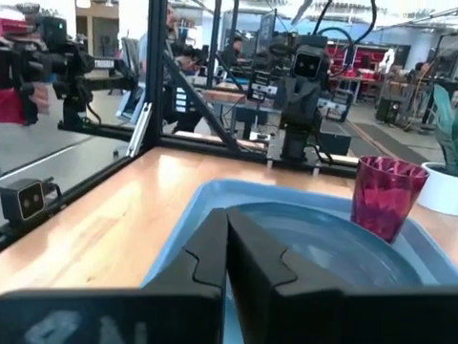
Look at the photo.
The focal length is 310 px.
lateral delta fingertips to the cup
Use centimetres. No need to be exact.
Right by 25 centimetres.
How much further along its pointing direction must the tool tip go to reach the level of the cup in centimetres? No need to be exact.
30 centimetres.
